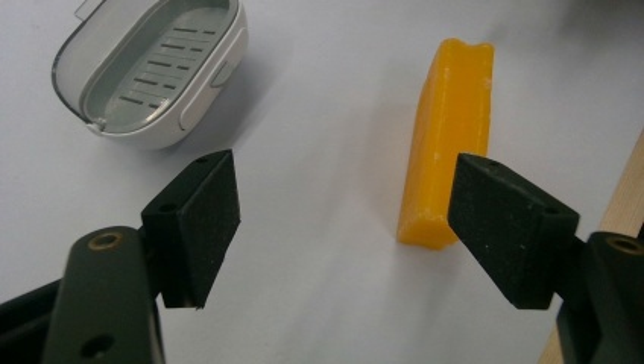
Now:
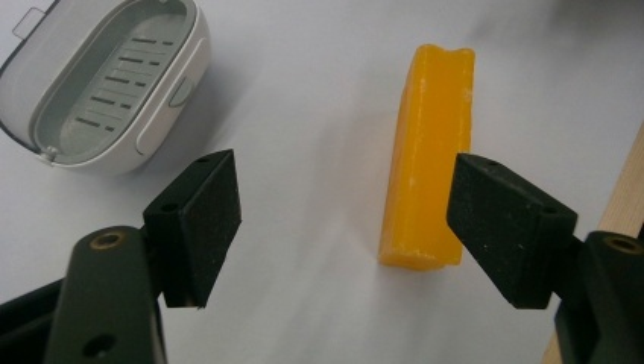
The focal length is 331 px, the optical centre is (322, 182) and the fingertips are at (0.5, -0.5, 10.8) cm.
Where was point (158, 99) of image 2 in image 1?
[202, 78]
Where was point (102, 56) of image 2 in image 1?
[147, 42]
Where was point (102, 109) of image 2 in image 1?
[145, 89]
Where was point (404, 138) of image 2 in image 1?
[429, 120]
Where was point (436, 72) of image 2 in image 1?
[459, 62]
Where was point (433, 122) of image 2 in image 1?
[456, 105]
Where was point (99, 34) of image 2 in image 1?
[145, 22]
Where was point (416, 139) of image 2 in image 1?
[440, 119]
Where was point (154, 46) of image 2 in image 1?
[195, 34]
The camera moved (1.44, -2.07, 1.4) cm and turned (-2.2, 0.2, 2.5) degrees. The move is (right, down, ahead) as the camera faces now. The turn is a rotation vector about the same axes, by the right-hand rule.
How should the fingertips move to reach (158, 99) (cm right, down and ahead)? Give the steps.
Match in image 1: (202, 78)
Lens distortion: small
With the camera's turn undone = (202, 78) rotated by (2.2, -0.2, -2.5) degrees = (194, 69)
Shift in x = 194 - 158 = 36 px
Pixels from centre = 194 - 322 = -128 px
Depth = (focal length * move right - pixels from centre * move ahead) / shift = (331 * 1.44 - (-128) * 1.4) / 36 = (476.64 - (-179.2)) / 36 = 655.84 / 36 = 18.2 cm
Right of the camera = (x - centre x) * depth / focal length = (158 - 322) * 18.2 / 331 = -9.0 cm
Down from the camera = (y - centre y) * depth / focal length = (99 - 182) * 18.2 / 331 = -4.6 cm
Offset = (right, down, depth) - fingertips = (-9.0, -4.6, 18.2) - (0.5, -0.5, 10.8) = (-9.5, -4.1, 7.4) cm
If I closed now, would that point be between the fingertips? no
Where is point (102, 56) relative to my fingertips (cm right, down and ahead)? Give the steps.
Match in image 1: (147, 42)
Lens distortion: small
With the camera's turn undone = (147, 42) rotated by (2.2, -0.2, -2.5) degrees = (136, 34)
Shift in x = 136 - 102 = 34 px
Pixels from centre = 136 - 322 = -186 px
Depth = (focal length * move right - pixels from centre * move ahead) / shift = (331 * 1.44 - (-186) * 1.4) / 34 = (476.64 - (-260.4)) / 34 = 737.04 / 34 = 21.7 cm
Right of the camera: about -14.6 cm
Down from the camera: about -8.3 cm
Offset = (right, down, depth) - fingertips = (-14.6, -8.3, 21.7) - (0.5, -0.5, 10.8) = (-15.1, -7.8, 10.9) cm
If I closed now, would that point be between the fingertips? no
